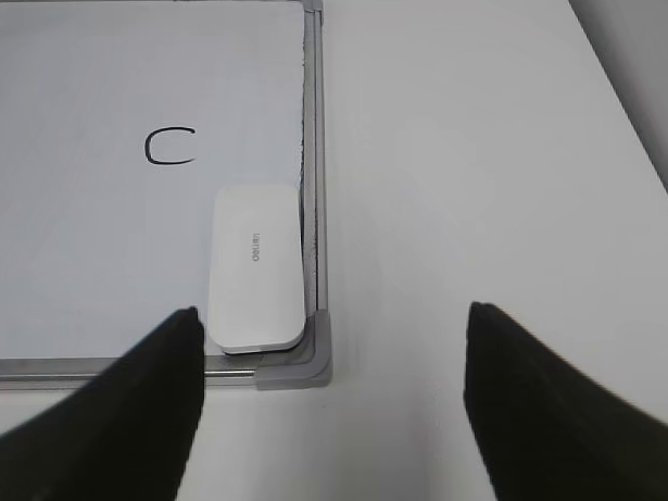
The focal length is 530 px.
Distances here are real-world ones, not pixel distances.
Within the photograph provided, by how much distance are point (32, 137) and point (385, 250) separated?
31.5cm

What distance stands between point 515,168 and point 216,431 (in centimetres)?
30.9

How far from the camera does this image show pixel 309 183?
42.2cm

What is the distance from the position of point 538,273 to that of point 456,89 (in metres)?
0.210

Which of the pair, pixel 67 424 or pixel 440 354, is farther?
pixel 440 354

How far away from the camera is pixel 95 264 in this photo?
1.254 feet

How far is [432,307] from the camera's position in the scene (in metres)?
0.370

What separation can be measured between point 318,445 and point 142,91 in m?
0.354

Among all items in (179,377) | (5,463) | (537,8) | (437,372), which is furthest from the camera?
(537,8)

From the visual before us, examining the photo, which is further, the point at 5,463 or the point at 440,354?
the point at 440,354

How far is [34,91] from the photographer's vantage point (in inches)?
19.23

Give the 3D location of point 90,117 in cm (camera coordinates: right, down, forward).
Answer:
(-21.3, -11.6, 46.9)

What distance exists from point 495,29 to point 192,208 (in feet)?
1.239

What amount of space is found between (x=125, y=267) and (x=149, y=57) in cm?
24.8

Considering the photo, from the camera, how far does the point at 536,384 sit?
0.088 meters

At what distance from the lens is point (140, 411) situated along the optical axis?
8.5 cm

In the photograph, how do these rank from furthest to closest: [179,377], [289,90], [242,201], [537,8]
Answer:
1. [537,8]
2. [289,90]
3. [242,201]
4. [179,377]

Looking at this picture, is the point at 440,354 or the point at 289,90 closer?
the point at 440,354

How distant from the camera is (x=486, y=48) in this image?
54.3 cm

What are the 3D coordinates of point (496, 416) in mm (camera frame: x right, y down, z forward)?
(31, 32, 104)

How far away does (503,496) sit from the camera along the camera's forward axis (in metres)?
0.104

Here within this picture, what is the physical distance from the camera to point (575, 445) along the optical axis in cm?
7.5

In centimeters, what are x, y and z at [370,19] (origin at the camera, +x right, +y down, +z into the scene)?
(4.0, -25.1, 57.2)
